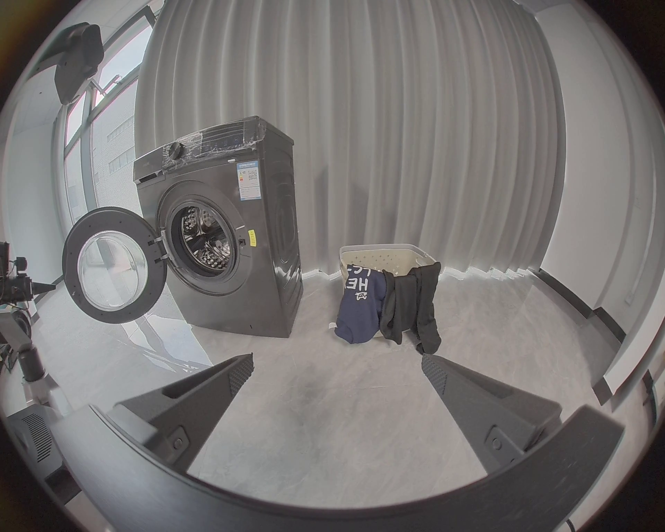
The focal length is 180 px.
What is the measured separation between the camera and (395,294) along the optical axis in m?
0.602

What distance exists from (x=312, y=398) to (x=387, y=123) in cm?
133.6

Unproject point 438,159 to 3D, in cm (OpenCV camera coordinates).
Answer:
(60.9, -61.8, 85.7)

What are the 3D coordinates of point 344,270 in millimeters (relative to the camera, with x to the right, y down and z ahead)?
(41, 16, 670)

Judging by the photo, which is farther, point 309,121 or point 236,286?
point 309,121

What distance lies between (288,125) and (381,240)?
872mm

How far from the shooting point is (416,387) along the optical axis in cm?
54.7

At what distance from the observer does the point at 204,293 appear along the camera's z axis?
2.187ft

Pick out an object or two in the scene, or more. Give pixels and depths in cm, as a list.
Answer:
- basket (387,257): 86.1 cm

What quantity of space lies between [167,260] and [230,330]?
42.7cm

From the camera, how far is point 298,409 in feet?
1.629

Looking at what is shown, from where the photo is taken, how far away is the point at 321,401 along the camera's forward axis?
526 millimetres

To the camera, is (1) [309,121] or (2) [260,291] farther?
(1) [309,121]

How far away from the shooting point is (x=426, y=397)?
50.8 cm

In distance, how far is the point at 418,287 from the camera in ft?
2.051

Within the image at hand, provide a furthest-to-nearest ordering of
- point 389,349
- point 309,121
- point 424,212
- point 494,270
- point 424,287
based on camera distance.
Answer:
point 494,270
point 424,212
point 309,121
point 389,349
point 424,287

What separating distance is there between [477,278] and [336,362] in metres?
1.285

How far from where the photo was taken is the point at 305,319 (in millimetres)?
894
